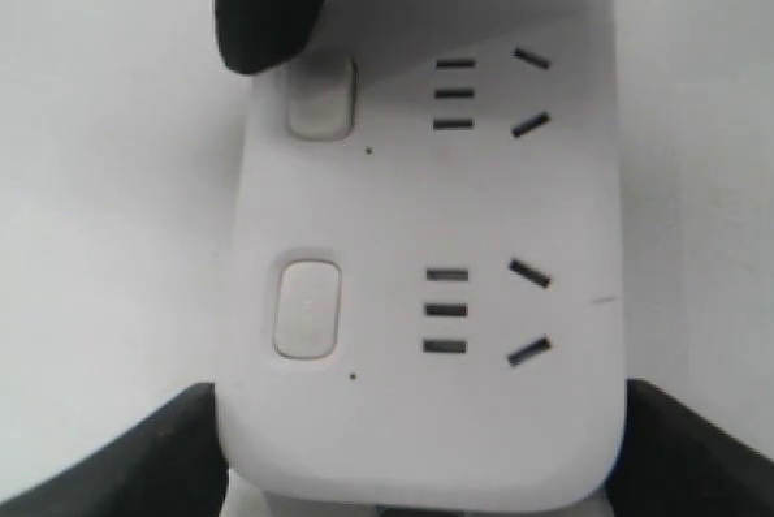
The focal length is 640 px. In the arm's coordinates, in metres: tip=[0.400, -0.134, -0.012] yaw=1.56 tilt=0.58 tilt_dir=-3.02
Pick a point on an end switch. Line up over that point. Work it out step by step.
End switch: at (307, 307)
Where the gripper would land: (422, 454)
Error right in the image ≈ -0.019 m
Error up in the image ≈ 0.026 m
Image right, in the arm's axes = (cos(yaw), sin(yaw)) = (cos(1.56), sin(1.56)) = (0.011, 1.000)
Image up, in the arm's axes = (-sin(yaw), cos(yaw)) = (-1.000, 0.011)
Move = error right × image right + error up × image up = -0.019 × (0.011, 1.000) + 0.026 × (-1.000, 0.011) = (-0.026, -0.019) m
Goal = tip + move = (0.400, -0.134) + (-0.026, -0.019) = (0.374, -0.153) m
Length of the move = √((-0.026)² + (-0.019)²) = 0.032 m
Lined up before the move (within 0.02 m)? 0.032 ≥ 0.02, so no
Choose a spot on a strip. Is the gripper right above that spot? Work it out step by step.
Strip: at (429, 391)
Where the gripper would land: (422, 454)
Error right in the image ≈ 0.003 m
Error up in the image ≈ 0.011 m
Image right, in the arm's axes = (cos(yaw), sin(yaw)) = (cos(1.56), sin(1.56)) = (0.011, 1.000)
Image up, in the arm's axes = (-sin(yaw), cos(yaw)) = (-1.000, 0.011)
Move = error right × image right + error up × image up = 0.003 × (0.011, 1.000) + 0.011 × (-1.000, 0.011) = (-0.011, 0.003) m
Goal = tip + move = (0.400, -0.134) + (-0.011, 0.003) = (0.389, -0.131) m
Length of the move = √((-0.011)² + 0.003²) = 0.011 m
Lined up (within 0.02 m)? 0.011 < 0.02, so yes
